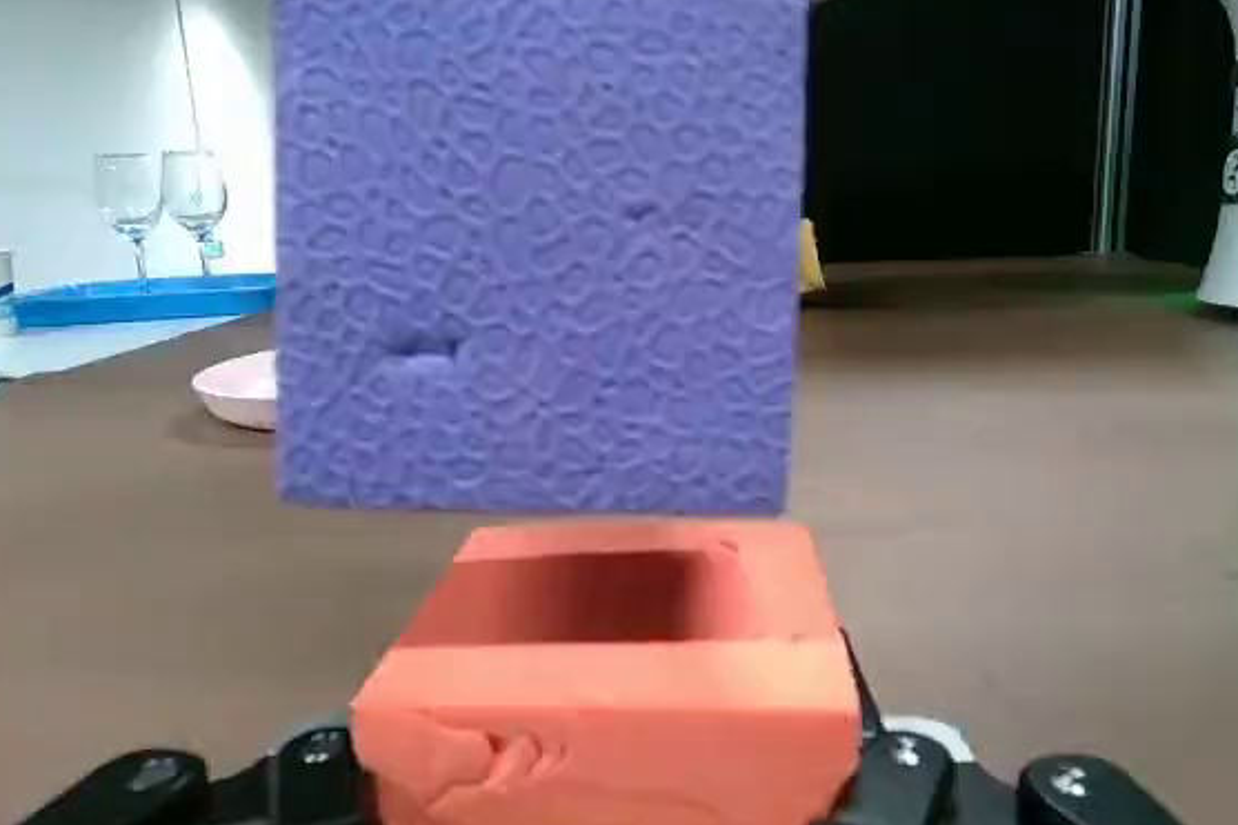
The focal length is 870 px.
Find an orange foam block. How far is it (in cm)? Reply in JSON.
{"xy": [612, 710], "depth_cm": 9.4}
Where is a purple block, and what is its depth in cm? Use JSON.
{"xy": [543, 167], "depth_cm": 8.1}
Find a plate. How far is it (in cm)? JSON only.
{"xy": [236, 388], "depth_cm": 50.4}
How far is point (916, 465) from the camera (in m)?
0.378
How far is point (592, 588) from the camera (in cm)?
12.6
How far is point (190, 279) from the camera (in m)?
1.148
